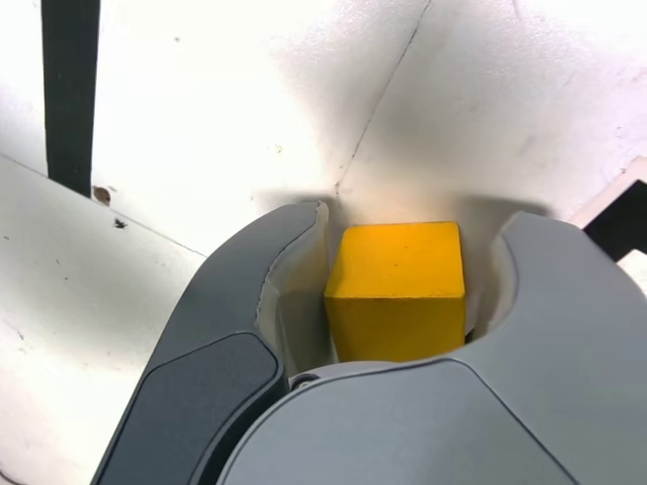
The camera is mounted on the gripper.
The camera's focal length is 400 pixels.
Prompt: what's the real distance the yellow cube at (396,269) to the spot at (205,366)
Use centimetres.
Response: 6.8 centimetres

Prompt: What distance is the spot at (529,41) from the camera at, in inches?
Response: 4.1 inches

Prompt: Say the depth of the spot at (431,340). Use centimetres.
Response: 11.7 centimetres

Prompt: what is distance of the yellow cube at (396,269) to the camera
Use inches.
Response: 4.7 inches

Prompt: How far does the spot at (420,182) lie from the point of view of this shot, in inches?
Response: 5.2 inches

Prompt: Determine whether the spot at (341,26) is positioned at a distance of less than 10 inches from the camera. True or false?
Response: True

